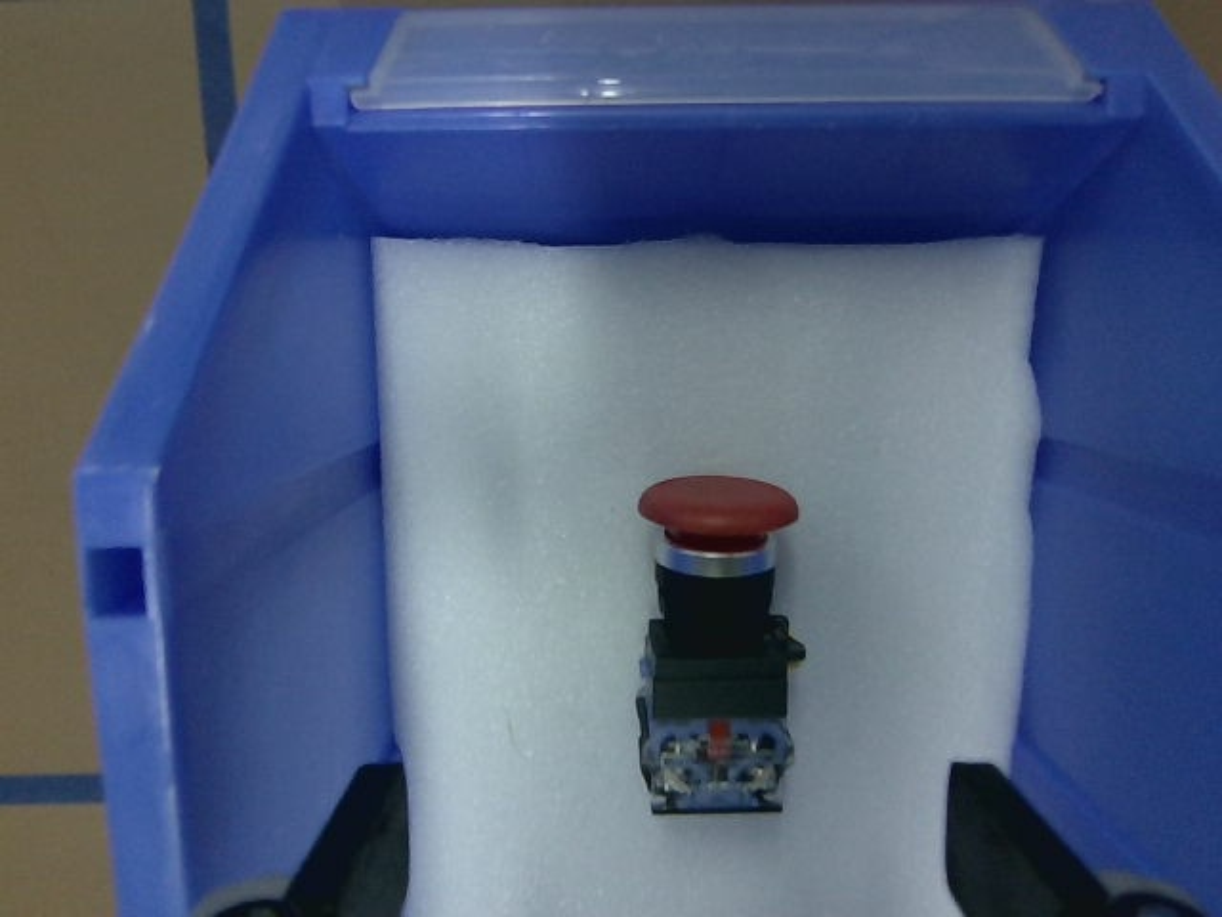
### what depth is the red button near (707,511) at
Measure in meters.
0.20 m.

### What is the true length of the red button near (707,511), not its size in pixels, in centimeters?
4 cm.

